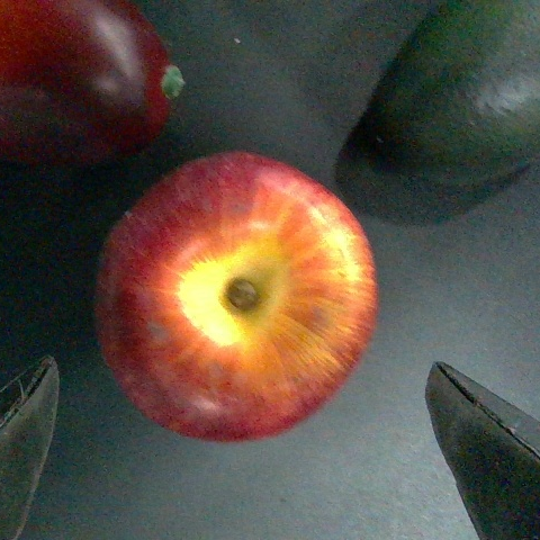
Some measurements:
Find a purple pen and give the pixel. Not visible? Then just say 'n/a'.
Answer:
n/a
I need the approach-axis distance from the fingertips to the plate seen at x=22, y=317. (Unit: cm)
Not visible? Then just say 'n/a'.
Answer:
n/a
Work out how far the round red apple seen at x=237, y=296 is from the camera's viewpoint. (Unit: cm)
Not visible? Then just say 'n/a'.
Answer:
10.7
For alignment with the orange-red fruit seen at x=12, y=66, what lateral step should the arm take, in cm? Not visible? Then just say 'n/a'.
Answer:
left by 5.8
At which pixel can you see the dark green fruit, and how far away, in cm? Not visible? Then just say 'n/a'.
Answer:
x=475, y=89, 11.9 cm
